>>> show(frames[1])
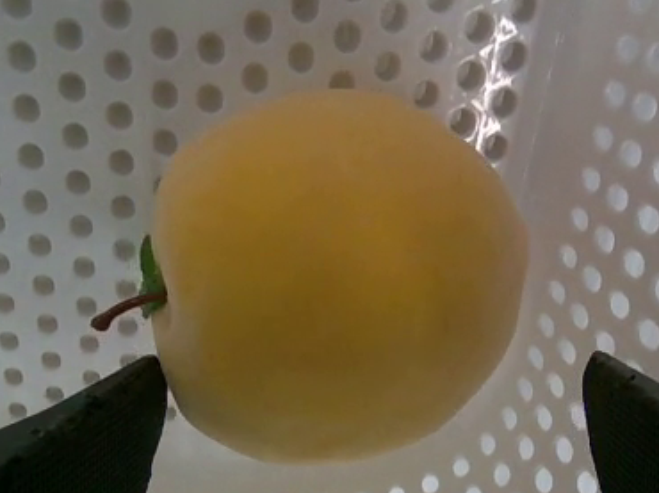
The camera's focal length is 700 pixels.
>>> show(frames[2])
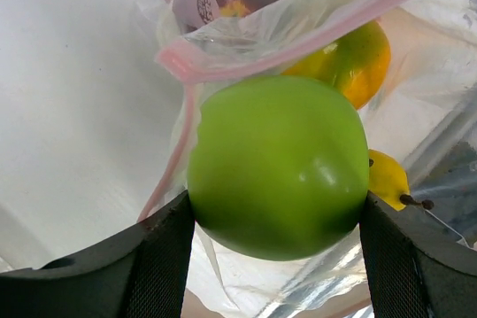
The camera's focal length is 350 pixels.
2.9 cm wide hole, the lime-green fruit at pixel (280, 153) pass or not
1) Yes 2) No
2) No
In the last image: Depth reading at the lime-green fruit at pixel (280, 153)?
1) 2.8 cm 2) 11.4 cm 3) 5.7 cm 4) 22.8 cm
2) 11.4 cm
